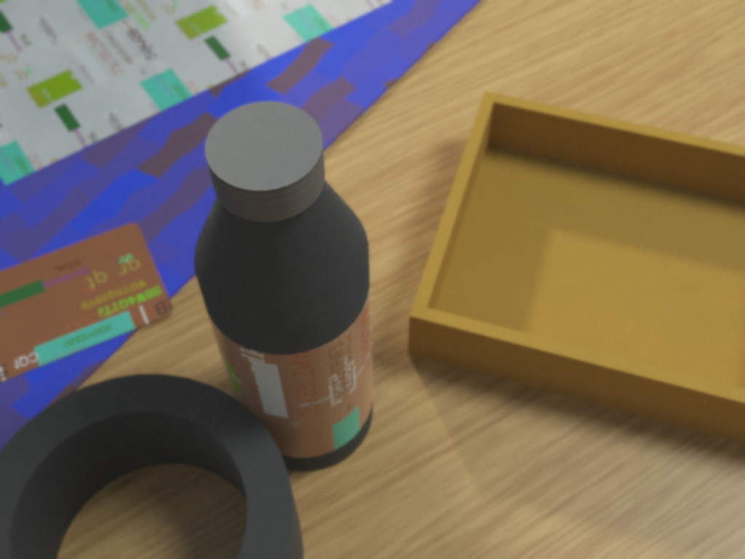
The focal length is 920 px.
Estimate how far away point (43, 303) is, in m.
0.394
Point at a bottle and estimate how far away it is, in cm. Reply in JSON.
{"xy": [287, 284], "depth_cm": 25.3}
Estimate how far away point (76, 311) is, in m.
0.391
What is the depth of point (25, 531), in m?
0.307
